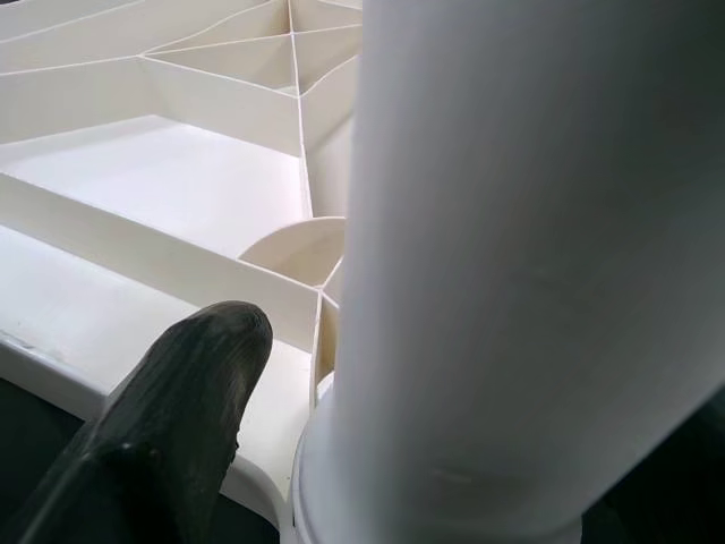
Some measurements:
Query: Hey, which is nearer the camera, the point at x=66, y=18 or the point at x=472, y=159? Answer in a sentence.
Result: That would be the point at x=472, y=159.
Query: Depth to the point at x=600, y=502, please. Answer in a sentence.
Result: I'd estimate 0.060 m.
Query: In this picture, how far from the camera is the point at x=154, y=95? Tell me briefly.
Result: Estimated at 0.253 m.
Query: Measure the point at x=185, y=56 to the point at x=221, y=410, straight line. Tell me briefly.
Result: approx 0.252 m
Query: Quick one: how much further out is the point at x=65, y=74 than the point at x=221, y=410? Answer in a sentence.
Result: It's 0.166 m farther away.
Query: Compute the norm of the vector from the point at x=66, y=18 to the point at x=154, y=95. Tell me briefly.
Result: roughly 0.096 m
